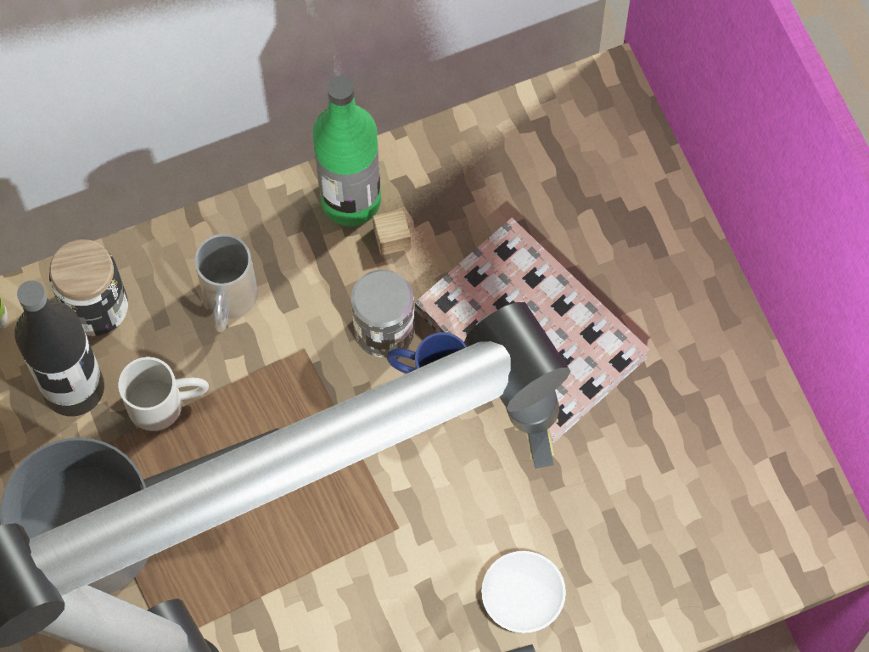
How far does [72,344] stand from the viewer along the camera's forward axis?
8.409ft

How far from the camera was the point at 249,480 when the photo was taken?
2.098 metres

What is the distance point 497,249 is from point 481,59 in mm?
366

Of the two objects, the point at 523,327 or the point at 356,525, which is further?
the point at 356,525

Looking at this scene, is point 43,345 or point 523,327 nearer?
point 523,327

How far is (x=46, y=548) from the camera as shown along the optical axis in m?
2.005

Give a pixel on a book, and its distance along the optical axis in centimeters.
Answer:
[553,304], 275.5 centimeters

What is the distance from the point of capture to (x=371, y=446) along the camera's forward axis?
2169mm

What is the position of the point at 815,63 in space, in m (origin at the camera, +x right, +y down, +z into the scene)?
(0.389, -0.268, 2.308)

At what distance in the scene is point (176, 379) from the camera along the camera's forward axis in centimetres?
268.1

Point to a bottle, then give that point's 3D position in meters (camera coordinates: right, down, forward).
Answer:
(347, 157), at (-0.102, -0.197, 2.647)

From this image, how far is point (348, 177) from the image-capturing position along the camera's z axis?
269.3cm

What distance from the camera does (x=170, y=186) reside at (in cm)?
300.7

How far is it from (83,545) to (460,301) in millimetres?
848

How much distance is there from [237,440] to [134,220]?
1.535 feet

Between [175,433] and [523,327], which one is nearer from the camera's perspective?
[523,327]

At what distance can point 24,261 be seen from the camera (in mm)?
3034

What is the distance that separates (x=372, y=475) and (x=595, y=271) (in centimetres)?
38.0

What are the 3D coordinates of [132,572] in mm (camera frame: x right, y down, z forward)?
(-352, 288, 2638)
